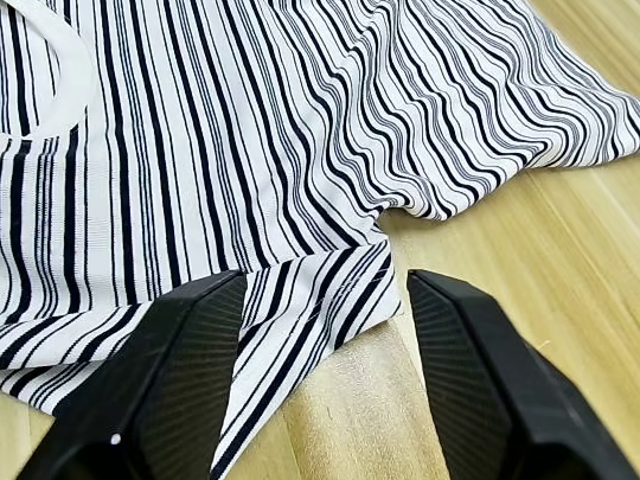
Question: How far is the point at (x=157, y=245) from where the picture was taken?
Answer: 153 mm

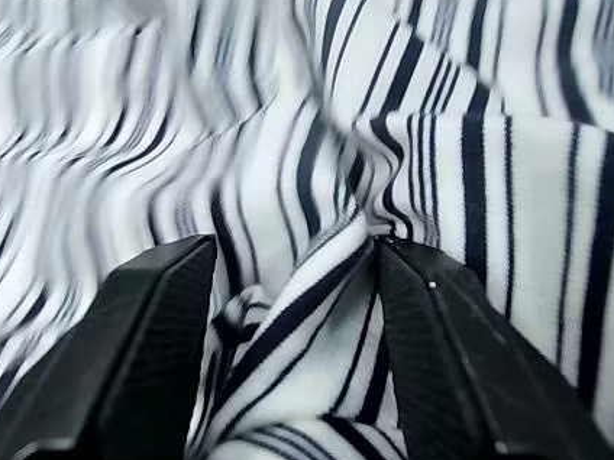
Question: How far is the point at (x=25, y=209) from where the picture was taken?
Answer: 143 mm

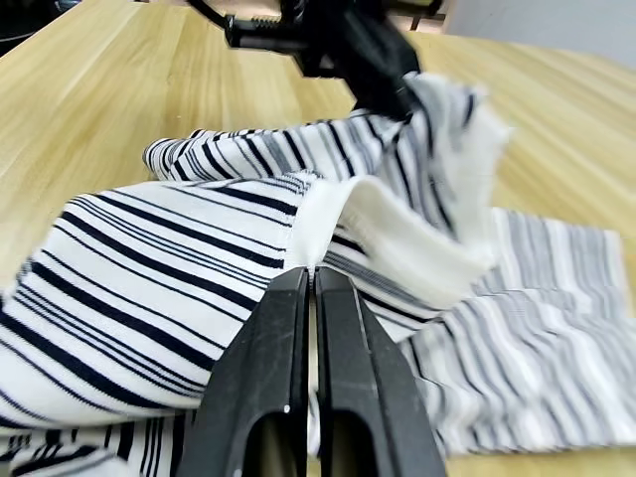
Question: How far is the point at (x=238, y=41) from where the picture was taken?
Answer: 159 mm

